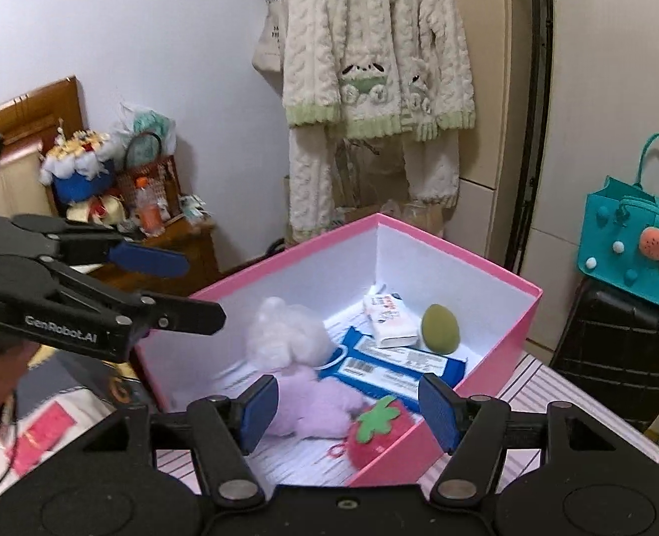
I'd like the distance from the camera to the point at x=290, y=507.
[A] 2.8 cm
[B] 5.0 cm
B
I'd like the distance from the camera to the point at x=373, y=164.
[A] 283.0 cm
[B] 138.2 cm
B
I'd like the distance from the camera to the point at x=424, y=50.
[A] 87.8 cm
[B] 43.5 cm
A
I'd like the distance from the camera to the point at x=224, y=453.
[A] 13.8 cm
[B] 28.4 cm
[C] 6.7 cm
C
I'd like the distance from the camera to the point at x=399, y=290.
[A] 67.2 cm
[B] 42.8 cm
B
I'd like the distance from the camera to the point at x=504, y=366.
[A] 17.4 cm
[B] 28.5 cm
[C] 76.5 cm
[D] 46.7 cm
B
